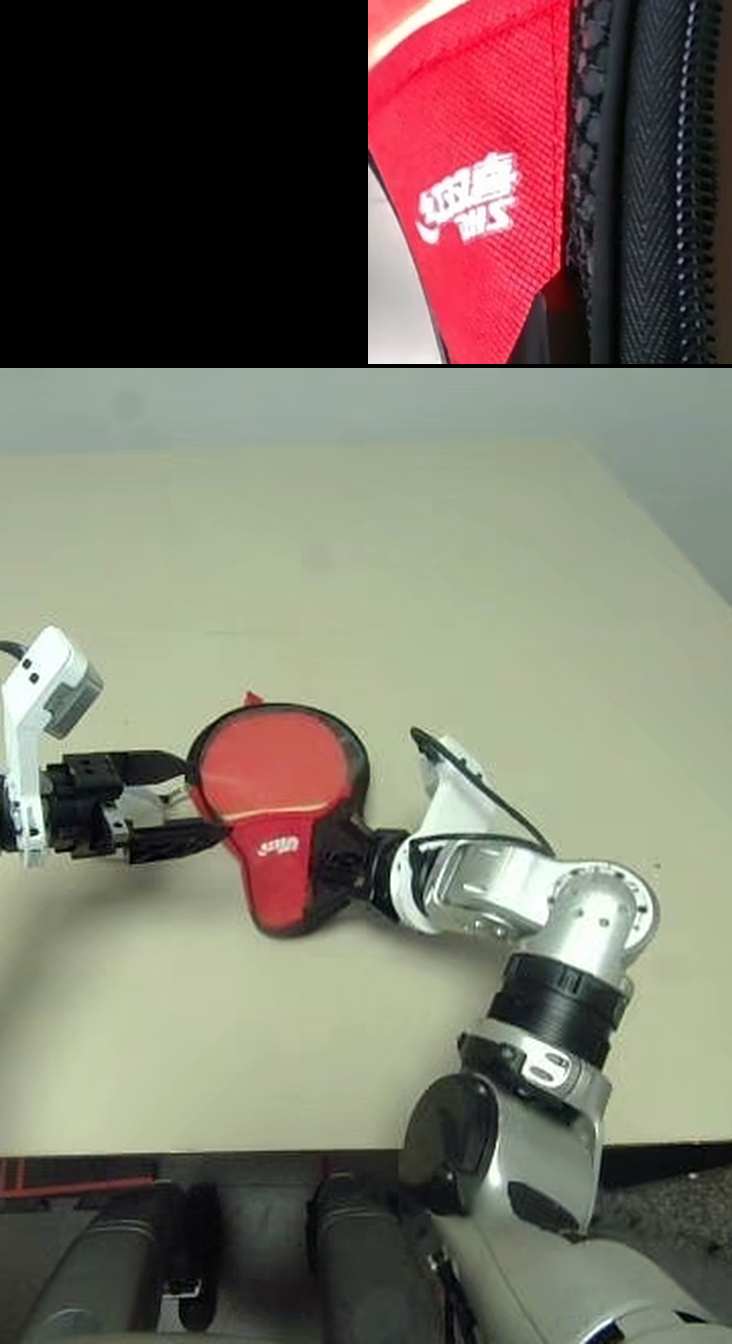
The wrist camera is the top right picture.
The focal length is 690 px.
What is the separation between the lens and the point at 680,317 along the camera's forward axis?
85 millimetres

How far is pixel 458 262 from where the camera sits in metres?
0.149

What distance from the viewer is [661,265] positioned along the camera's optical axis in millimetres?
86

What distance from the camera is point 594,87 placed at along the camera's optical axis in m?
0.100

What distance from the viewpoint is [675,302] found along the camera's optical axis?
0.278 ft

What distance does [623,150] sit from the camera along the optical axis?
0.093 m

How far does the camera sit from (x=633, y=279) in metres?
0.086

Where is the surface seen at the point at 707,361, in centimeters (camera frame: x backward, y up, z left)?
(-8.5, -2.3, -2.0)

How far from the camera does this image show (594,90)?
0.327 feet

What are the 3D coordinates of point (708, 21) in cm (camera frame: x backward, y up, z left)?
(-9.3, 2.1, -2.1)

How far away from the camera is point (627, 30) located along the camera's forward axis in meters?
0.095

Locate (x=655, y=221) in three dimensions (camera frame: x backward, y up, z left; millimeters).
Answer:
(-87, -5, -13)
